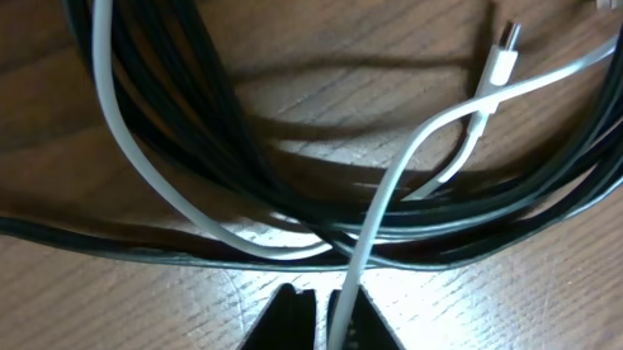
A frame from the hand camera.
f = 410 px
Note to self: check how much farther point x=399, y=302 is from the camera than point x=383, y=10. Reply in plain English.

Just about 3.4 centimeters.

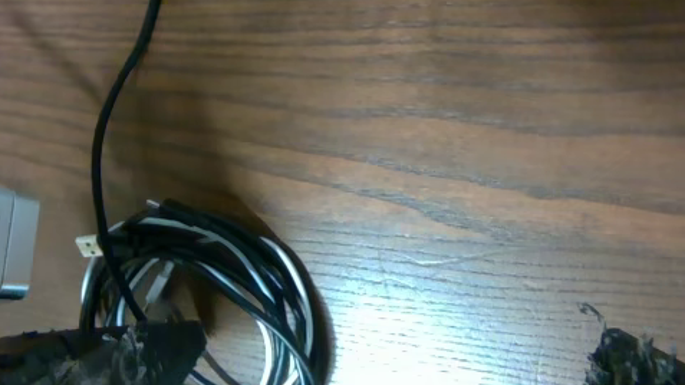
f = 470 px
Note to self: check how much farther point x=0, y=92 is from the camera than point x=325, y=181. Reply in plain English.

Just about 6.2 centimeters.

